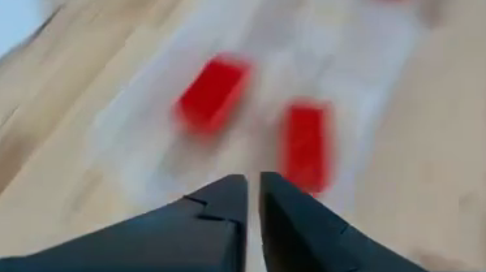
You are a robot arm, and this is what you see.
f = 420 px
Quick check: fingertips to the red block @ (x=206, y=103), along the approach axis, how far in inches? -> 7.9 inches.
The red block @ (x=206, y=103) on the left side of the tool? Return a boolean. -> True
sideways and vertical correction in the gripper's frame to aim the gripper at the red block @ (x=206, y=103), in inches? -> Left: 0.6 inches, then down: 1.6 inches.
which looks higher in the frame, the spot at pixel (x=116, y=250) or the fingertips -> The fingertips.
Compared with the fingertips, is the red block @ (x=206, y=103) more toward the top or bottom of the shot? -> Top.
